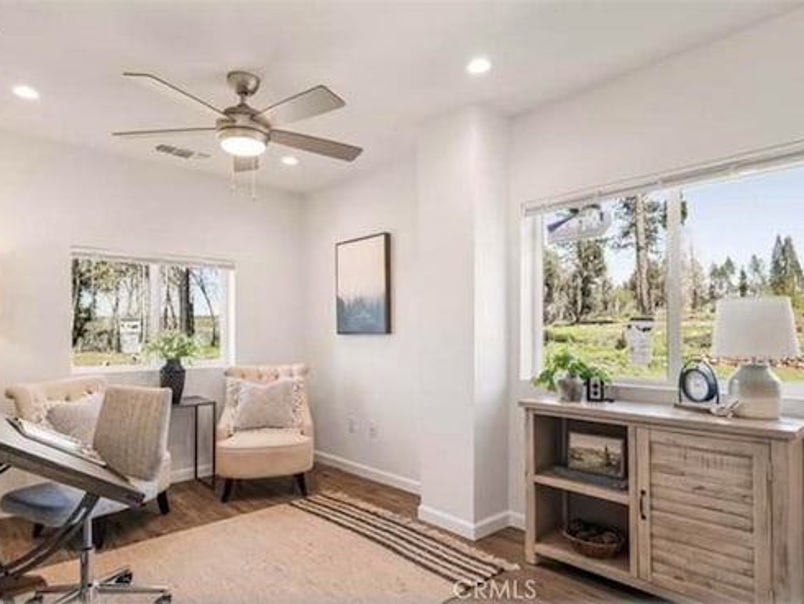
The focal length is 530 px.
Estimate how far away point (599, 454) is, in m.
2.836
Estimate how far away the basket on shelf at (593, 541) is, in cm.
275.6
